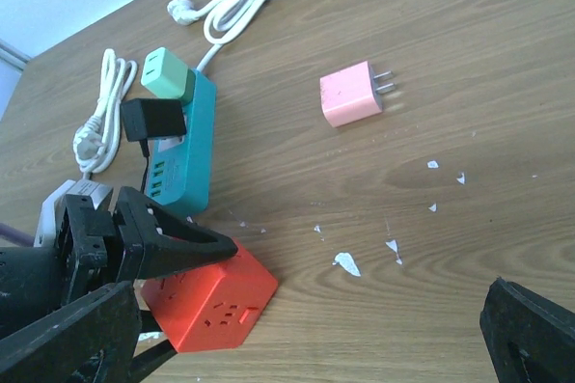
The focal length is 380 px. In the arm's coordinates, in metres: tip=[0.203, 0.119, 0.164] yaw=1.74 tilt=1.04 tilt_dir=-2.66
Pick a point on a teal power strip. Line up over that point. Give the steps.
Teal power strip: pixel (178, 177)
Going straight down, the gripper lands at: (438, 347)
Error right in the image ≈ -0.197 m
Error up in the image ≈ 0.147 m
Image right, in the arm's axes = (cos(yaw), sin(yaw)) = (cos(1.74), sin(1.74)) = (-0.168, 0.986)
Image up, in the arm's axes = (-sin(yaw), cos(yaw)) = (-0.986, -0.168)
Move = error right · image right + error up · image up = -0.197 · (-0.168, 0.986) + 0.147 · (-0.986, -0.168) = (-0.112, -0.219) m
New position = tip + move = (0.203, 0.119) + (-0.112, -0.219) = (0.091, -0.100) m
Distance to move = √((-0.112)² + (-0.219)²) = 0.246 m
Lined up to begin with (within 0.02 m)? 0.246 ≥ 0.02, so no
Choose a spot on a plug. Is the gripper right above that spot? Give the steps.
Plug: pixel (352, 92)
Going straight down, the gripper lands at: (438, 347)
Error right in the image ≈ -0.028 m
Error up in the image ≈ 0.180 m
Image right, in the arm's axes = (cos(yaw), sin(yaw)) = (cos(1.74), sin(1.74)) = (-0.168, 0.986)
Image up, in the arm's axes = (-sin(yaw), cos(yaw)) = (-0.986, -0.168)
Move = error right · image right + error up · image up = -0.028 · (-0.168, 0.986) + 0.180 · (-0.986, -0.168) = (-0.173, -0.058) m
New position = tip + move = (0.203, 0.119) + (-0.173, -0.058) = (0.030, 0.061) m
Distance to move = √((-0.173)² + (-0.058)²) = 0.182 m
Lined up (within 0.02 m)? 0.182 ≥ 0.02, so no
